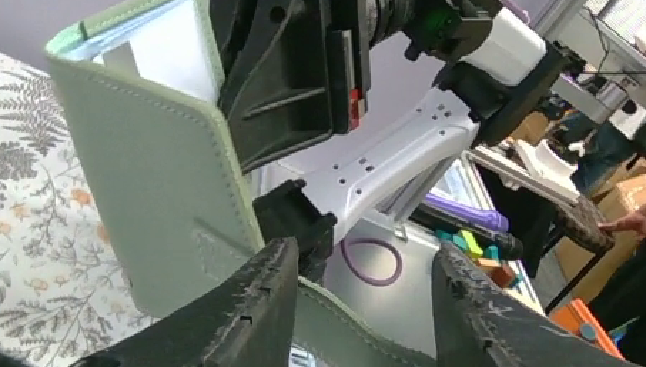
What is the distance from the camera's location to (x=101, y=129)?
7.02 inches

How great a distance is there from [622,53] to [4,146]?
83.6cm

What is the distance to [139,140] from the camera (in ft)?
0.563

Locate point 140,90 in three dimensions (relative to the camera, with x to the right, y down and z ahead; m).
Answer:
(-0.046, -0.024, 0.160)

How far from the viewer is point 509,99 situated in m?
0.610

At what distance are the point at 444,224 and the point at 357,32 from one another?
0.758 meters

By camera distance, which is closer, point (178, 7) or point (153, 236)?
point (153, 236)

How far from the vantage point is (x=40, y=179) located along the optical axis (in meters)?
0.637

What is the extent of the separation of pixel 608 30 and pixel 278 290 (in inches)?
36.33

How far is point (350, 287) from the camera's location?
0.774 meters

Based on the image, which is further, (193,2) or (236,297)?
(193,2)

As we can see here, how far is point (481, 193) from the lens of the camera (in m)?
1.257

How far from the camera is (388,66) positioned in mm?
836

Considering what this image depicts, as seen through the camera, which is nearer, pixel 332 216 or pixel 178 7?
pixel 178 7

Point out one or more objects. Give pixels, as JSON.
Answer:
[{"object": "snap strap", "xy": [354, 349]}]

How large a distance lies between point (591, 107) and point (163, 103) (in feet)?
3.016

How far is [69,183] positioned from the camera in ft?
2.150

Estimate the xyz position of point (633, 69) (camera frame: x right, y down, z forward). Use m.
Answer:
(0.477, -0.175, 0.902)
